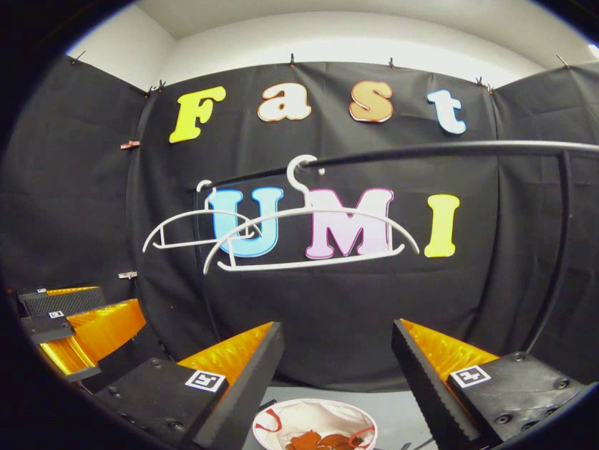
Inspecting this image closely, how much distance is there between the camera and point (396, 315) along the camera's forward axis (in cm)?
89.3

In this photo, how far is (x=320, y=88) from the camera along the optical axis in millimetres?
881

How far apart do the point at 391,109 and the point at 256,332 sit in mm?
1073

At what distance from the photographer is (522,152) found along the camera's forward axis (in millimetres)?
149

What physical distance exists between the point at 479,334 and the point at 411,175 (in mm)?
1058

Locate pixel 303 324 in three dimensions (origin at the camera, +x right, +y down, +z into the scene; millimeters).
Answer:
(6, 491, 924)

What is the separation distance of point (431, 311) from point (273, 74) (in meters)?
1.494

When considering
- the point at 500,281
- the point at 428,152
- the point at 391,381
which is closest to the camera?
the point at 428,152

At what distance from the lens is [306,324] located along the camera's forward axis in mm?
923

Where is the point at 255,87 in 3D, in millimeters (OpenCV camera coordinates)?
(-236, -732, 899)

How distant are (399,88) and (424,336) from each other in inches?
46.23

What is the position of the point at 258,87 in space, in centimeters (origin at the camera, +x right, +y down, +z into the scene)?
(-22.2, -73.0, 89.8)

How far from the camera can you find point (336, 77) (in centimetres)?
86.8

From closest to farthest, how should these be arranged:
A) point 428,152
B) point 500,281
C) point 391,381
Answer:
point 428,152 → point 500,281 → point 391,381

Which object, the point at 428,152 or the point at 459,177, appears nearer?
the point at 428,152

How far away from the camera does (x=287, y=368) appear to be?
3.141ft

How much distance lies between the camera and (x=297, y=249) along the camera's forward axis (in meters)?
0.897

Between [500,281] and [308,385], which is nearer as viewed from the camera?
[500,281]

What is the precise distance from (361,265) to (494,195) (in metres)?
0.785

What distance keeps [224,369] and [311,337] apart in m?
0.974

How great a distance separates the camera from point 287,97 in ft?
2.936

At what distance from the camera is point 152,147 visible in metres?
0.899
